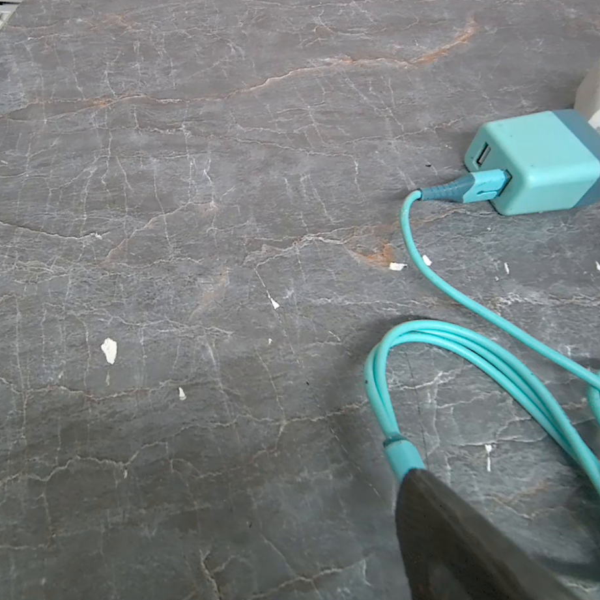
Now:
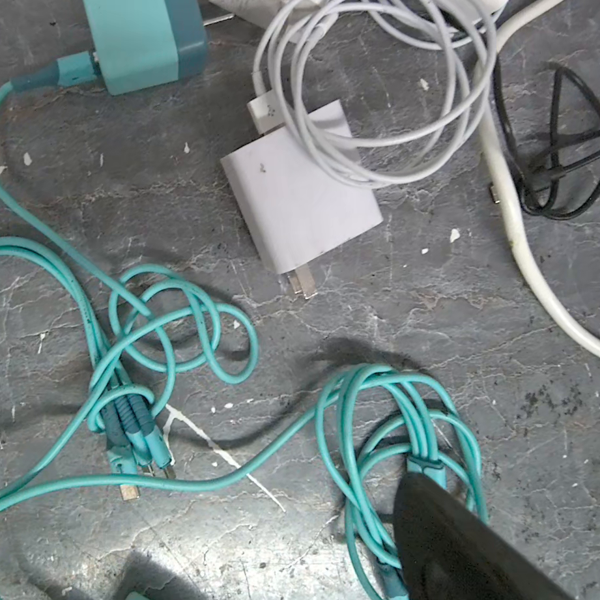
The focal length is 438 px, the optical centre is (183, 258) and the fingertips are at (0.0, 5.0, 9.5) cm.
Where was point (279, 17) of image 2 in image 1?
out of view
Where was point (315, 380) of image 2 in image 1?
out of view
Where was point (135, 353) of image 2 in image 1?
out of view
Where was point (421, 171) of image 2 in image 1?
out of view
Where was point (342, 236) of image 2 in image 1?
out of view
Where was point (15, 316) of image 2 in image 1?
[446, 417]
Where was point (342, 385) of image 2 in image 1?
out of view
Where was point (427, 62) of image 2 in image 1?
out of view
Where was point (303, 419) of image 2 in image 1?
out of view
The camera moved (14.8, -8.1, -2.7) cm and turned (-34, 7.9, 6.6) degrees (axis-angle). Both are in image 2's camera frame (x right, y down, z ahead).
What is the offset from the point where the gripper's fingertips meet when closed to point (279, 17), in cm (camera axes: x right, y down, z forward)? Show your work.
Match in image 1: out of view, so can't triangulate
Estimated depth ≈ 17.6 cm
Right of the camera ≈ 3.9 cm
Down from the camera ≈ -9.0 cm
From the fingertips = (right, down, depth) - fingertips = (3.9, -9.0, 17.6) - (0.0, 5.0, 9.5) = (3.9, -14.0, 8.1) cm
Would closing now pinch that exact spot? no
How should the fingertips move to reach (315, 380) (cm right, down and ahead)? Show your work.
Match in image 1: out of view, so can't triangulate
Estimated depth ≈ 20.3 cm
Right of the camera ≈ 6.1 cm
Down from the camera ≈ 5.3 cm
From the fingertips = (right, down, depth) - fingertips = (6.1, 5.3, 20.3) - (0.0, 5.0, 9.5) = (6.1, 0.3, 10.8) cm
Would closing now pinch that exact spot? no
